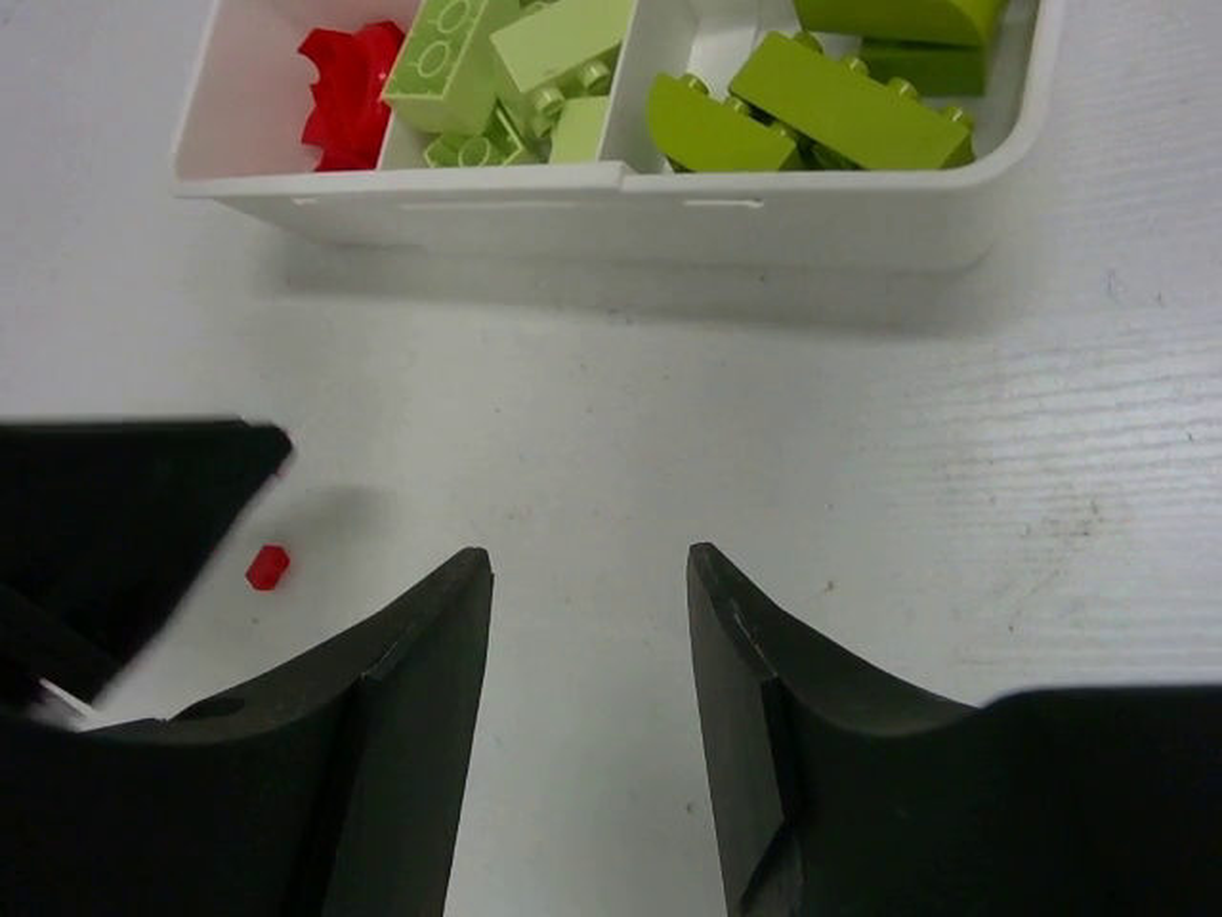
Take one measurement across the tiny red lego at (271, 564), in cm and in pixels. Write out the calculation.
Actual size ≈ 2.0 cm
Endpoints: (253, 589), (284, 548)
Size in pixels = sqrt((284 - 253)^2 + (589 - 548)^2) = 51 px
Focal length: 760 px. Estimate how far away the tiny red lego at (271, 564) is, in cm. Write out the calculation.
Depth = focal length * actual size / size in pixels = 760 * 2.0 / 51 = 29.8 cm
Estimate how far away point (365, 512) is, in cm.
28.6
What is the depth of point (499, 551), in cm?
25.5
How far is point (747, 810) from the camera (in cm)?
8.5
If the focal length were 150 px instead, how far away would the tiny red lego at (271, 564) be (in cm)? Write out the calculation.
Depth = focal length * actual size / size in pixels = 150 * 2.0 / 51 = 5.9 cm
